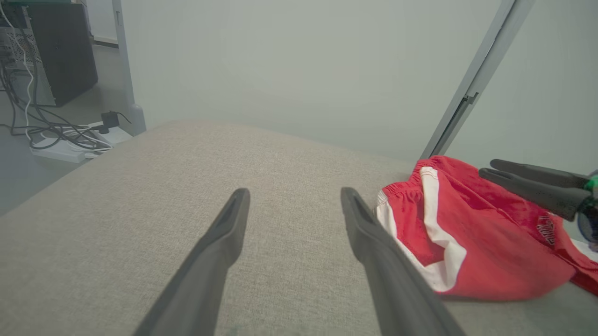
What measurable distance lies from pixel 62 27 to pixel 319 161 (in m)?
1.668

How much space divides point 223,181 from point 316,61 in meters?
0.489

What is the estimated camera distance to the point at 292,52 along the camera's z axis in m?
0.613

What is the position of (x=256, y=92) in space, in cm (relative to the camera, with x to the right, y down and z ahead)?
(-12.5, -25.9, 68.0)

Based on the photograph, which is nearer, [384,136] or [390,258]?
[390,258]

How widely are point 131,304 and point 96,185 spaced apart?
0.535ft

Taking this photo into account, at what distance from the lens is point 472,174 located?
33.2 centimetres

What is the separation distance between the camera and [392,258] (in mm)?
69

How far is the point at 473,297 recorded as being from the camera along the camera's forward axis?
0.196 metres

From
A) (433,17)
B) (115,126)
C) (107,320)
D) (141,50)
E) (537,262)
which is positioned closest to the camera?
(107,320)

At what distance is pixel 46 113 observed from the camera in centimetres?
108.3

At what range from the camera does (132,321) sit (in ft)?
0.495

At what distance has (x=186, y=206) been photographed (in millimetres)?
239

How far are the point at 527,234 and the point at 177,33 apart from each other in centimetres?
84.2

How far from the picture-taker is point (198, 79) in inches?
26.60

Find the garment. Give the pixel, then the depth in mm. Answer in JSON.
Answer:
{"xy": [472, 242], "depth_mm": 244}

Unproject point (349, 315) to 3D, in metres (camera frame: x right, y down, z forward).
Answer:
(0.040, 0.108, 0.179)

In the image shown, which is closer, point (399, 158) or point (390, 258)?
point (390, 258)
